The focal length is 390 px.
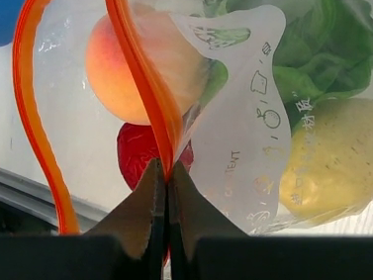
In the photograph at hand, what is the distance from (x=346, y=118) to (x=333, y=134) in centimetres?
1.5

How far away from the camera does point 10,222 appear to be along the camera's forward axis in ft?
1.804

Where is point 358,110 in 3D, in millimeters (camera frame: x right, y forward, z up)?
(113, 257, 19)

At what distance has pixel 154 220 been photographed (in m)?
0.089

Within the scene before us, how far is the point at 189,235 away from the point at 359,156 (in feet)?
0.669

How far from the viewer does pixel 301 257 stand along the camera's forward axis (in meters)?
0.034

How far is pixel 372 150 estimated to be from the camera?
25.7cm

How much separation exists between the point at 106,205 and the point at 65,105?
0.433 ft

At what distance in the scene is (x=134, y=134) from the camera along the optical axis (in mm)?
258

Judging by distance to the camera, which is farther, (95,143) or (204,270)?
(95,143)

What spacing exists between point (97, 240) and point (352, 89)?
255 millimetres

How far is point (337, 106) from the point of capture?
9.88 inches

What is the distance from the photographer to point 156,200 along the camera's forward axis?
10.2 centimetres

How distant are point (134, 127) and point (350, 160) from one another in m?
0.140

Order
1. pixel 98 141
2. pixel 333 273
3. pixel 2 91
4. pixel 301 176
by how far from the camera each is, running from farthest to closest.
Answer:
pixel 2 91
pixel 98 141
pixel 301 176
pixel 333 273

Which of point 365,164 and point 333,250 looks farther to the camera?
point 365,164

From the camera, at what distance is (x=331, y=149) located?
245 mm

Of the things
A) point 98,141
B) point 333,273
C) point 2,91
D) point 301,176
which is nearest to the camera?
point 333,273

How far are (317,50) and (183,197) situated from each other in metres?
0.175

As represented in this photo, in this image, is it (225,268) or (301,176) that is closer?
(225,268)

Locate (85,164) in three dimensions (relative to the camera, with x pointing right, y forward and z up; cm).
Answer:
(-12.4, 47.4, -3.0)

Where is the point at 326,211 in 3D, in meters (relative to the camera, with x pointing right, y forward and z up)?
(0.090, 0.257, -0.046)

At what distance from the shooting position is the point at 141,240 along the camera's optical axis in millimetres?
76
